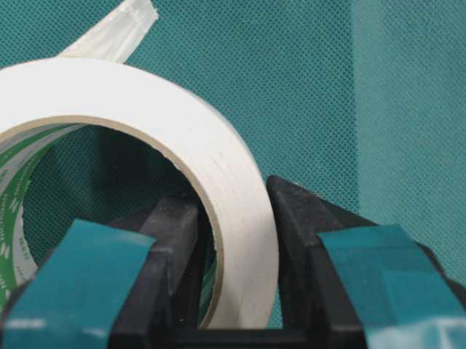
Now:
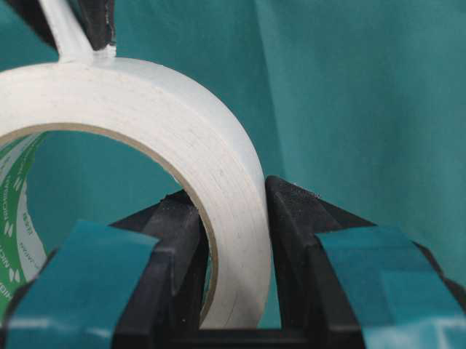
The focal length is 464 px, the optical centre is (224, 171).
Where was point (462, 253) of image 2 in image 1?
out of view
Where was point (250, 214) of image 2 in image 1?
moved
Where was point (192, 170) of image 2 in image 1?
moved
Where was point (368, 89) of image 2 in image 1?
out of view
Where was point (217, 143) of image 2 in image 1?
moved
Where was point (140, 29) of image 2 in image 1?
out of view
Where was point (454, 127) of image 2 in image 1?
out of view
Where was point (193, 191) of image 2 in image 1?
moved
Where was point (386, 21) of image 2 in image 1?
out of view
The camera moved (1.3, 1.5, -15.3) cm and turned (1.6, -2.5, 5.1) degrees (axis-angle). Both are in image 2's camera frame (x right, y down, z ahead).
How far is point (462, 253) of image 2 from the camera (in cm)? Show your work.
In image 1: out of view, so can't triangulate
Depth ~ 31.7 cm
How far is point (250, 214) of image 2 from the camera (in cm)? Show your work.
In image 1: it moved, so can't triangulate
Depth ~ 12.2 cm
